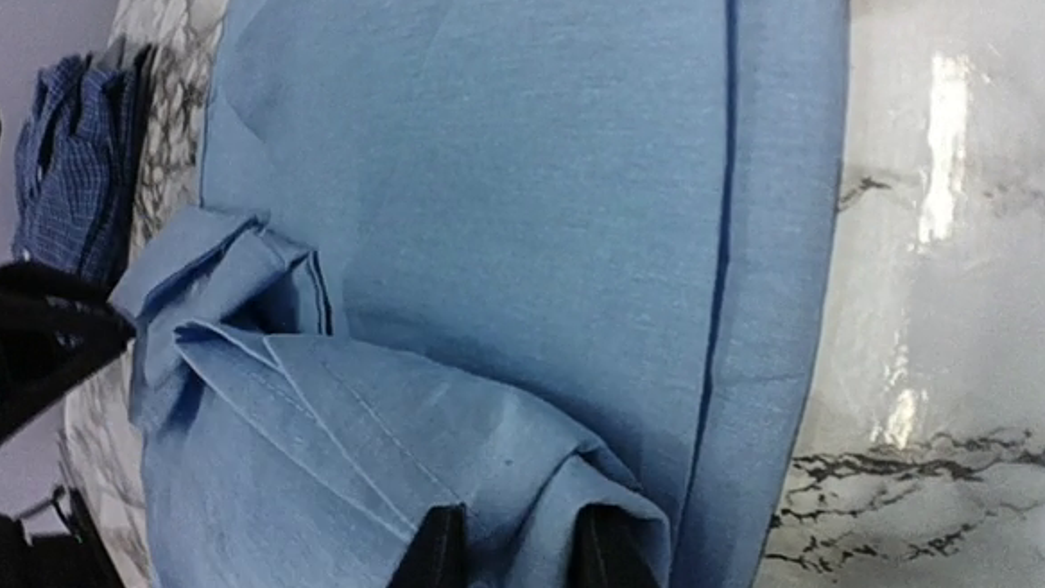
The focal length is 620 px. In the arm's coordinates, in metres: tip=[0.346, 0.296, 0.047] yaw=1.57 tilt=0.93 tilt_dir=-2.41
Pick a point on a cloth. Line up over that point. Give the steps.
Cloth: pixel (544, 74)
Where the gripper would land: (506, 531)
Offset right in the image ≈ -0.006 m (as if seen from straight overhead; perspective puts the point's pixel right of the landing spot)
Offset up in the image ≈ 0.087 m
Image right, in the arm's axes = (cos(yaw), sin(yaw)) = (cos(1.57), sin(1.57)) = (0.001, 1.000)
Image up, in the arm's axes = (-sin(yaw), cos(yaw)) = (-1.000, 0.001)
Move = offset right × image right + offset up × image up = -0.006 × (0.001, 1.000) + 0.087 × (-1.000, 0.001) = (-0.087, -0.006) m
Goal = tip + move = (0.346, 0.296) + (-0.087, -0.006) = (0.259, 0.290) m
Length of the move = √((-0.087)² + (-0.006)²) = 0.087 m
Lined up to begin with (within 0.02 m)? 0.087 ≥ 0.02, so no
